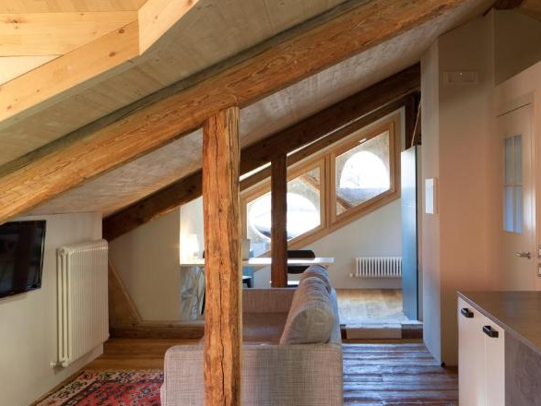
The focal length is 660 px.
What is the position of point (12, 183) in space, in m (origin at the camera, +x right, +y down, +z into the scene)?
(-1.15, -0.09, 3.02)

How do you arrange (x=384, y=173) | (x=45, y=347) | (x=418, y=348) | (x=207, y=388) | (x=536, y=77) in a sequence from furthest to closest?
(x=384, y=173), (x=418, y=348), (x=45, y=347), (x=536, y=77), (x=207, y=388)

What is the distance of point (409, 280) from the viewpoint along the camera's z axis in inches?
279

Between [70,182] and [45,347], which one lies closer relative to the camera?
[70,182]

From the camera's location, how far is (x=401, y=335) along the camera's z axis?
634cm

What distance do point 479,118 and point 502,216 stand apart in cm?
79

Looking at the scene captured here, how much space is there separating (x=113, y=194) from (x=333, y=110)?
2.60 meters

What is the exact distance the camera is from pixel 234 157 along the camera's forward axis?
287 cm

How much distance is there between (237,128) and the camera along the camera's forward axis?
2921 mm

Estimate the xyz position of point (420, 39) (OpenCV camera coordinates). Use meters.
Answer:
(1.19, -1.29, 5.16)

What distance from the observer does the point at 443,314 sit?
204 inches

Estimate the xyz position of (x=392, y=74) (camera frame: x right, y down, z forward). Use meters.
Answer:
(1.27, -1.34, 6.83)

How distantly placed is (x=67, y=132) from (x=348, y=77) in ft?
10.0

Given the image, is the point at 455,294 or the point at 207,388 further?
the point at 455,294

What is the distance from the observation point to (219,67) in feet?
9.49

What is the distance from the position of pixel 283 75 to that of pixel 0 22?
1.16 meters

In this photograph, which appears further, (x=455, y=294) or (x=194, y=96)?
(x=455, y=294)

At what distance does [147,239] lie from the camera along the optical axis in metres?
6.83

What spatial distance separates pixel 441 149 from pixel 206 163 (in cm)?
274

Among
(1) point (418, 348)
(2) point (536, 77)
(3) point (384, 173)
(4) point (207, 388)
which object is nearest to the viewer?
(4) point (207, 388)

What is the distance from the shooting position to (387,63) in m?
5.83

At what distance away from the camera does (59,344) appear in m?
4.92

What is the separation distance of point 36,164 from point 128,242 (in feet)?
12.7
